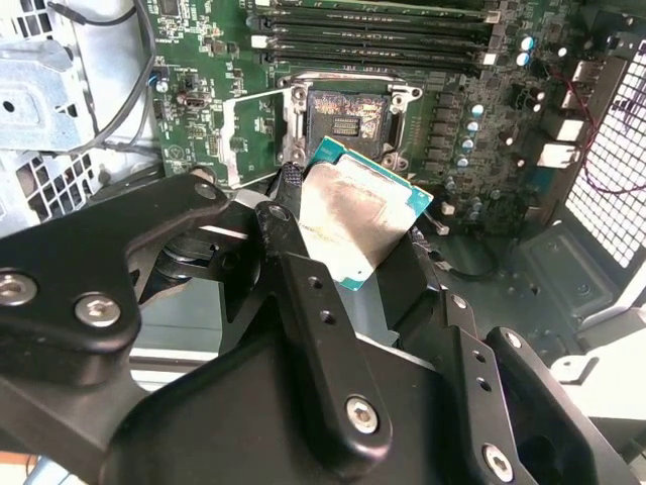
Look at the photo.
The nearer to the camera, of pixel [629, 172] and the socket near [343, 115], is pixel [629, 172].
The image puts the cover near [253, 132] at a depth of 30.5cm.
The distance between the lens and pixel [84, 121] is 22.5cm.
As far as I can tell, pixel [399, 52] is 26.7cm from the camera.
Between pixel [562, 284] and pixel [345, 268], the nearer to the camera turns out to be pixel [345, 268].
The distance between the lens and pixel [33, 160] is 26.0cm.
